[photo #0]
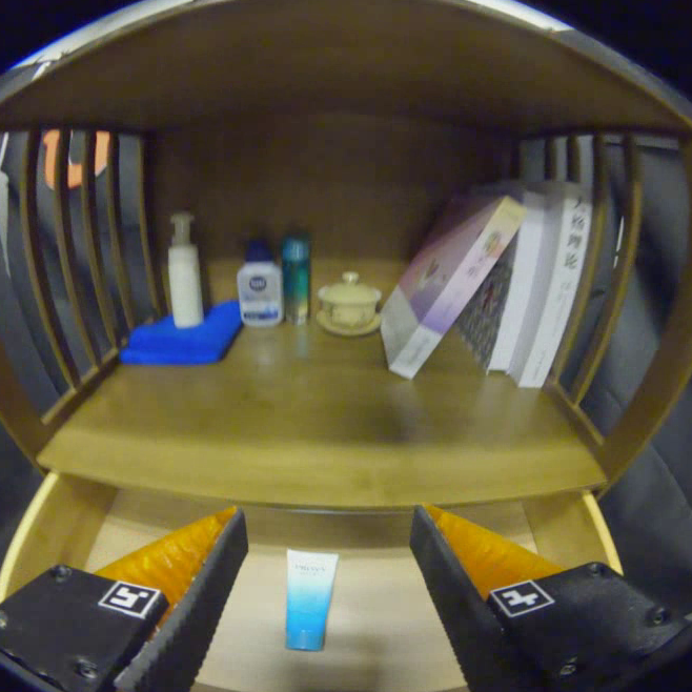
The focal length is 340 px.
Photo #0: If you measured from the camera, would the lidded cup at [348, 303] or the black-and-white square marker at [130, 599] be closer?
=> black-and-white square marker
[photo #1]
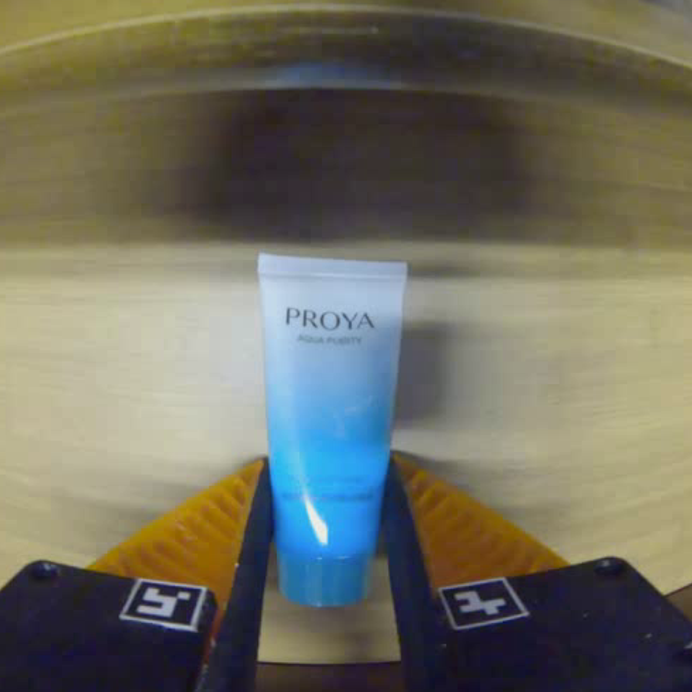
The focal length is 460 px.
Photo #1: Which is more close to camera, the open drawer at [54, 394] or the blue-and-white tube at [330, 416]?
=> blue-and-white tube
